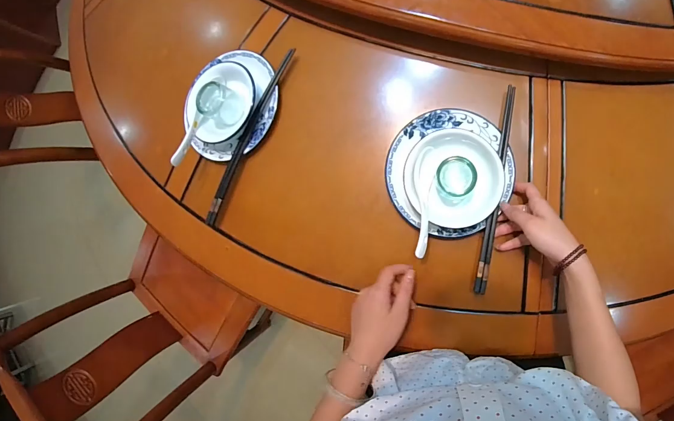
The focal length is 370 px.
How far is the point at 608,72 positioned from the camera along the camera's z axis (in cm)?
37.8

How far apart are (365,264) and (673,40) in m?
0.546

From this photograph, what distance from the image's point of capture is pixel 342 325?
519 mm

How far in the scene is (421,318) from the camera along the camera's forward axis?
46.8 centimetres

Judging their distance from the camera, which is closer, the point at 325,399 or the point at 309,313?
the point at 325,399

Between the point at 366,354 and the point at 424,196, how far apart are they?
19.6cm

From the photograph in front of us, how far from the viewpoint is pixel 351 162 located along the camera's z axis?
0.493 meters

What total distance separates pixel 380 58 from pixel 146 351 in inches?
35.99

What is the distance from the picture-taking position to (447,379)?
37.7 centimetres

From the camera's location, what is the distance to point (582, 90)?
412 mm

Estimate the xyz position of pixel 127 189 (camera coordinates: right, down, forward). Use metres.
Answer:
(-0.408, -0.040, 0.626)

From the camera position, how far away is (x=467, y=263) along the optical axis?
461 mm

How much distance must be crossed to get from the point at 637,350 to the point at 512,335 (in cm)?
61.7

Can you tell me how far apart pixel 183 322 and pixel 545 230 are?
971 millimetres

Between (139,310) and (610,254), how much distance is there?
1.160 m

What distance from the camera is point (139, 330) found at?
0.918 m

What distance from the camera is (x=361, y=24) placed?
46.3 centimetres

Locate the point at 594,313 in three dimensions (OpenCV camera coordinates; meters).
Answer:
(0.264, 0.112, 0.309)

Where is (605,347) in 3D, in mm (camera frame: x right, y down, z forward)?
(271, 149, 294)

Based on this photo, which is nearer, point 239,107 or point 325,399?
point 325,399
